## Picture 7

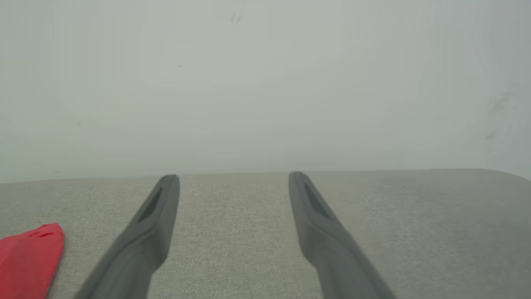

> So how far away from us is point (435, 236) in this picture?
It's roughly 351 millimeters from the lens.
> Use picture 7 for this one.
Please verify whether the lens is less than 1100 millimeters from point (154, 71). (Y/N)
Y
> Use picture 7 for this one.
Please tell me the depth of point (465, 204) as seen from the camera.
Roughly 440 millimeters from the viewpoint.
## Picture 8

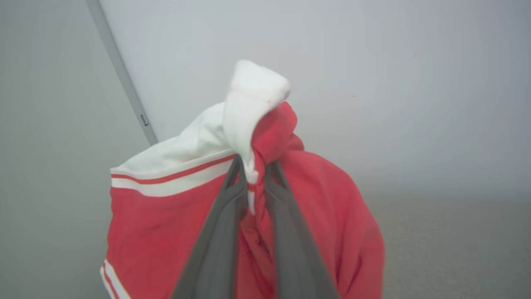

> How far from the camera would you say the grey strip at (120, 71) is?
It's about 469 millimeters away.
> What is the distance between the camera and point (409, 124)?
About 459 millimeters.
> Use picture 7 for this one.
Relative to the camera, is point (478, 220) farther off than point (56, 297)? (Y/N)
Y
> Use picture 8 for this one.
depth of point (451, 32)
It's roughly 355 millimeters from the lens.
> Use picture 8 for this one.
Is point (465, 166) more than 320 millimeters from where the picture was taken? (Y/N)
Y
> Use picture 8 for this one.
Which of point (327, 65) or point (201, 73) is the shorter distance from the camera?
That would be point (327, 65).
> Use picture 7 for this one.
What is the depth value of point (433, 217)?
The depth is 393 millimeters.
